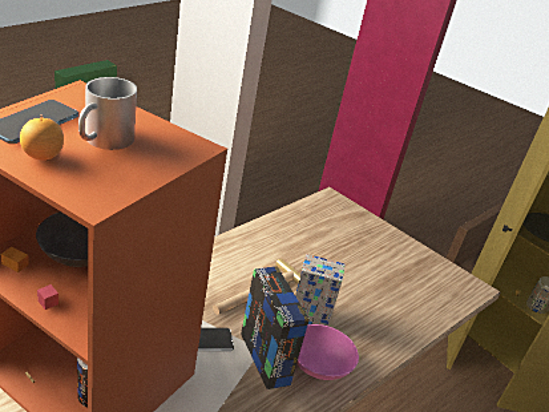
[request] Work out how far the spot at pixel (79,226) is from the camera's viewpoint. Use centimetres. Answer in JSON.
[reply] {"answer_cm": 122}
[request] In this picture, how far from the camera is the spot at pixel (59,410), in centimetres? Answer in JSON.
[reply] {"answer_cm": 120}
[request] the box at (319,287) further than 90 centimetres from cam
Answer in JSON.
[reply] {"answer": true}
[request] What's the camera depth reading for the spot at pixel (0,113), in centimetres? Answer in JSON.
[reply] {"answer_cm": 103}
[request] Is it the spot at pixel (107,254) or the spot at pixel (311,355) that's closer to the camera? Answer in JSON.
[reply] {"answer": "spot at pixel (107,254)"}
